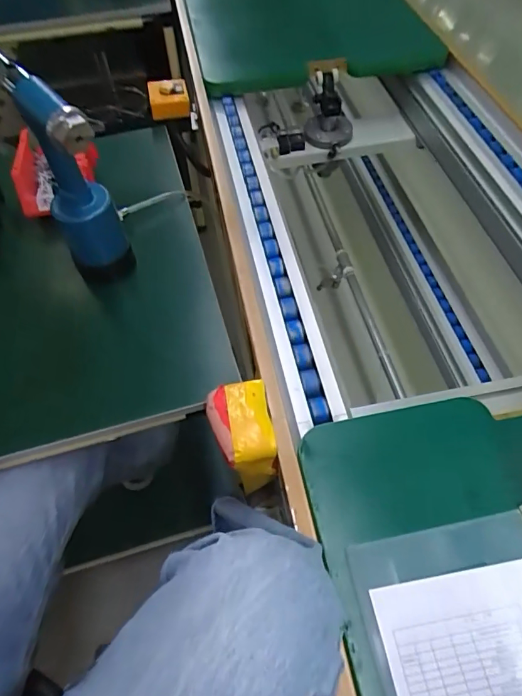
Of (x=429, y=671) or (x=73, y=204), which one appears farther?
(x=73, y=204)

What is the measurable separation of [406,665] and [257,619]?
17.9cm

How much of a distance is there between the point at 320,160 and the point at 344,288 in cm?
43.5

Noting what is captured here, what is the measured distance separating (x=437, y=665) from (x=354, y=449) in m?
0.186

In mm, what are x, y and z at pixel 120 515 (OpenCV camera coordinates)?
(-423, 504, 1351)

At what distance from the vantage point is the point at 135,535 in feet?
4.382

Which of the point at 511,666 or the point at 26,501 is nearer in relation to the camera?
the point at 511,666

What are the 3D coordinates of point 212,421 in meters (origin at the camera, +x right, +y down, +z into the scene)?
(-0.052, 0.079, 0.485)

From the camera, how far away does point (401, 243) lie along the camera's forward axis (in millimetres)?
1249

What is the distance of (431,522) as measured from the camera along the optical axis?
0.416m

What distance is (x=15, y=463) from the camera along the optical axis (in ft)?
1.768

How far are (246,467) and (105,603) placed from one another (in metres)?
0.775

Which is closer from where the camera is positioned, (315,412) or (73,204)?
(315,412)

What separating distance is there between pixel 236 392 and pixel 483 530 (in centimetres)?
27.3

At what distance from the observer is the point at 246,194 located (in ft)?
2.563

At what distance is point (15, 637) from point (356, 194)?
1.622 meters

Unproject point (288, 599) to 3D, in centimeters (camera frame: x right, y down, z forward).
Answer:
(1.7, 15.2, 27.2)

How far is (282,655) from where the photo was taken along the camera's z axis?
0.256 metres

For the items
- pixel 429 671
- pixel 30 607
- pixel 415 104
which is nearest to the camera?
pixel 429 671

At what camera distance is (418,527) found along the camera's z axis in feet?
1.359

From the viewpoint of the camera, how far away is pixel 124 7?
1.500 meters

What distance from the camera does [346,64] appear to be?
3.135 feet

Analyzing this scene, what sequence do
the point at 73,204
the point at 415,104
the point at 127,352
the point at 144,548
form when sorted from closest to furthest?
the point at 73,204, the point at 127,352, the point at 415,104, the point at 144,548
